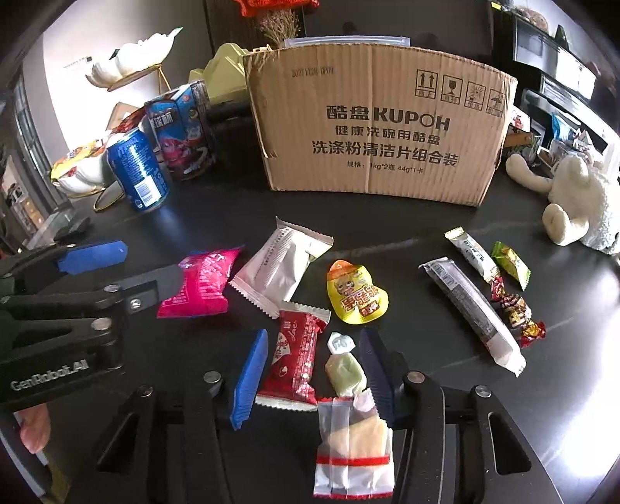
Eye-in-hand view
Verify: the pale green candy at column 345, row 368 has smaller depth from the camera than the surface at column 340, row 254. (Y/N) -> Y
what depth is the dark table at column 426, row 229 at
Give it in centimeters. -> around 20.0 cm
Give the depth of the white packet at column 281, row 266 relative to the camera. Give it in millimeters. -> around 166 mm
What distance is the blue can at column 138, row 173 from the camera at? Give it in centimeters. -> around 22.6 cm
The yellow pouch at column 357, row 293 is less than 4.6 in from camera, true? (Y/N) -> N
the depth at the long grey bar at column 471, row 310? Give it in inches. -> around 5.2 in
